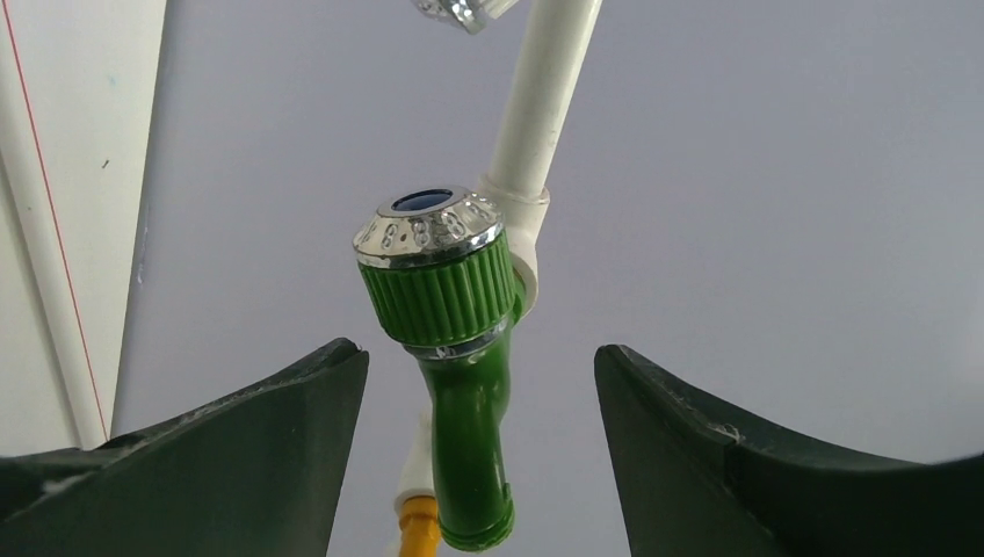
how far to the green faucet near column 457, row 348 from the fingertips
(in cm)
2.5

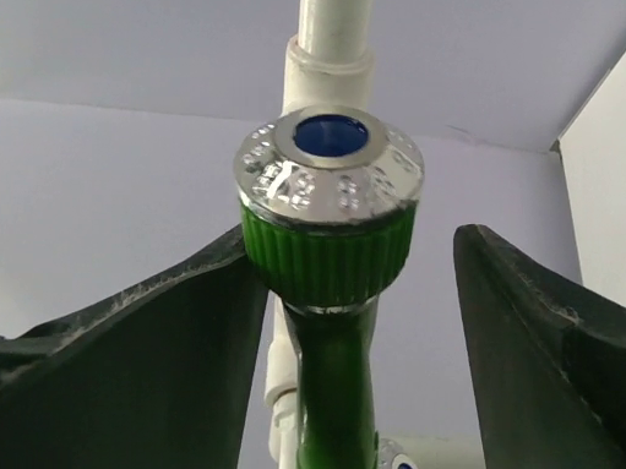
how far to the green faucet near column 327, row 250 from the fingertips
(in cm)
5.7

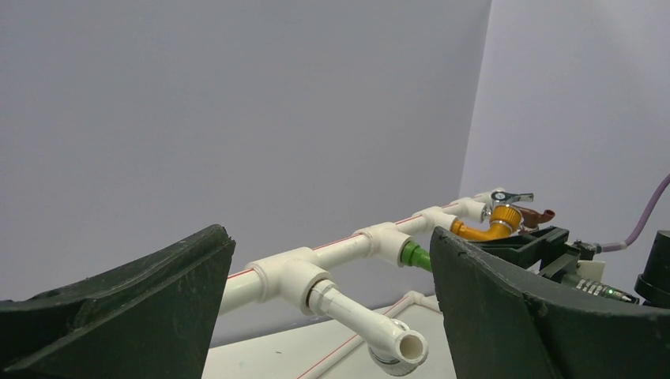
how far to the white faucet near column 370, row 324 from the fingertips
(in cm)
11.0

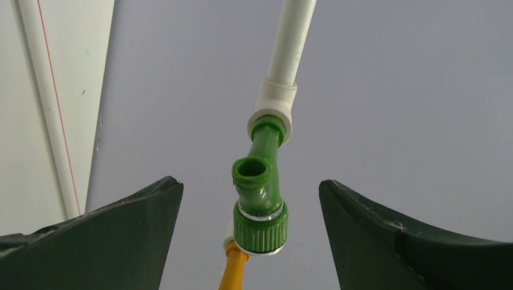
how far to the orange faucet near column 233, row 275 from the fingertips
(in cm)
15.4

